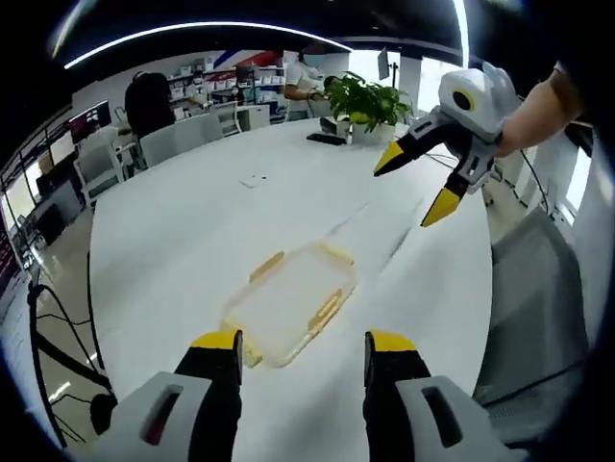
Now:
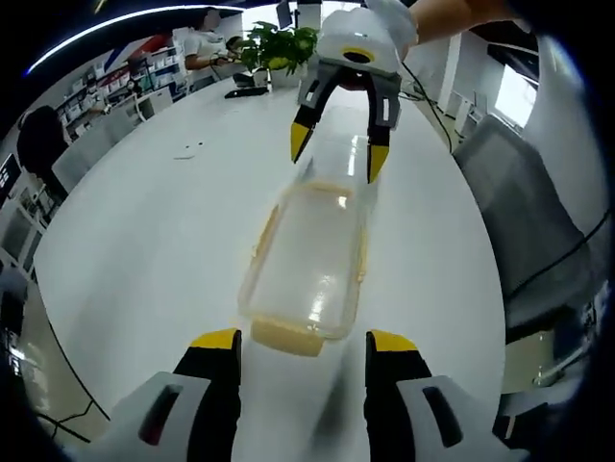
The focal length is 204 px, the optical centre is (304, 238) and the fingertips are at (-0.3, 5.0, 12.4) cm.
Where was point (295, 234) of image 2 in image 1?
[289, 279]
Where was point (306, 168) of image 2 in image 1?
[332, 229]
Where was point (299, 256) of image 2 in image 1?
[281, 296]
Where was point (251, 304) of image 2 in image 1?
[226, 319]
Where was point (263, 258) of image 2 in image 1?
[255, 287]
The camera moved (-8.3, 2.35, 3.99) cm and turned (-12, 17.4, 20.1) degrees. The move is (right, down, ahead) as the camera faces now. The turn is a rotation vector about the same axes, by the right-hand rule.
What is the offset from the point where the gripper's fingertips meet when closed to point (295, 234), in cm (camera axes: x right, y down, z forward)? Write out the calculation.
Match in image 1: (289, 279)
Lens distortion: small
With the camera's turn undone = (289, 279) rotated by (12, -17.4, -20.1) degrees = (234, 251)
Parallax in x = 234 - 295 = -61 px
Pixels from centre = 234 - 304 = -70 px
Depth = (focal length · move right - pixels from centre · move ahead) / parallax = (204 · (-8.3) - (-70) · 3.99) / (-61) = (-1693.2 - (-279.3)) / (-61) = -1413.9 / (-61) = 23.2 cm
Right of the camera = (x - centre x) · depth / focal length = (295 - 304) · 23.2 / 204 = -1.0 cm
Down from the camera = (y - centre y) · depth / focal length = (234 - 238) · 23.2 / 204 = -0.5 cm
From the fingertips = (right, down, depth) - fingertips = (-1.0, -0.5, 23.2) - (-0.3, 5.0, 12.4) = (-0.7, -5.5, 10.8) cm
Between the fingers? no
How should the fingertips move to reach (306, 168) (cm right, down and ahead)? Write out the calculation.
Match in image 1: (332, 229)
Lens distortion: small
With the camera's turn undone = (332, 229) rotated by (12, -17.4, -20.1) degrees = (258, 187)
Parallax in x = 258 - 306 = -48 px
Pixels from centre = 258 - 304 = -46 px
Depth = (focal length · move right - pixels from centre · move ahead) / parallax = (204 · (-8.3) - (-46) · 3.99) / (-48) = (-1693.2 - (-183.54)) / (-48) = -1509.66 / (-48) = 31.5 cm
Right of the camera ≈ 0.3 cm
Down from the camera ≈ -11.2 cm
From the fingertips = (right, down, depth) - fingertips = (0.3, -11.2, 31.5) - (-0.3, 5.0, 12.4) = (0.6, -16.2, 19.1) cm
Between the fingers? no
